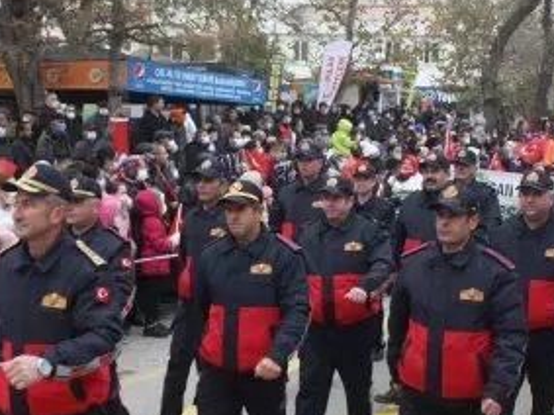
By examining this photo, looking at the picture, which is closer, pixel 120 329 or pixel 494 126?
pixel 120 329

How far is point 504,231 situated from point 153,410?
9.46 ft

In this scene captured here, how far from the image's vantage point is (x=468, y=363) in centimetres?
496

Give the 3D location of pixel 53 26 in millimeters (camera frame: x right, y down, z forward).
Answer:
(-4212, -3420, 19597)

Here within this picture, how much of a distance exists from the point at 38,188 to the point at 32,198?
47mm

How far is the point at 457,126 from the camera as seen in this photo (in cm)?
3502

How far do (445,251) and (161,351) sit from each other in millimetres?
5260

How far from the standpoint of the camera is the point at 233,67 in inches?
1155

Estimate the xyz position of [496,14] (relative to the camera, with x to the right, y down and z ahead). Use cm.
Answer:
(908, -801, 4450)

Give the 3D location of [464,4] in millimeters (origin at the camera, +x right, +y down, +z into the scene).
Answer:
(7560, -8185, 43167)

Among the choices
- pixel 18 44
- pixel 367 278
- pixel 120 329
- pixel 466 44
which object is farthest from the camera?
pixel 466 44

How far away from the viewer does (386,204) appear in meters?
9.17

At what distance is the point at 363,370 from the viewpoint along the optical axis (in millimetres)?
6742

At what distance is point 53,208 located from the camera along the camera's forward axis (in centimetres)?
417

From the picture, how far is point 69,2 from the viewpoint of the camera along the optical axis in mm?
17364

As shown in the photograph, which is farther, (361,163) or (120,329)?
(361,163)

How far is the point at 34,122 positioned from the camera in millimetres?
16281

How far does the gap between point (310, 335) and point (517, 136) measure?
83.9ft

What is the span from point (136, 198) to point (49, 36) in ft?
33.0

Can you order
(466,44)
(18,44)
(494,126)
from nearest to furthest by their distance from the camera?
(18,44)
(494,126)
(466,44)

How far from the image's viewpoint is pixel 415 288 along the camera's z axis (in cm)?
518

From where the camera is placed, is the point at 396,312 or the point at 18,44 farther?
the point at 18,44

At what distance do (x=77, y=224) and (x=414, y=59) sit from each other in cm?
3013
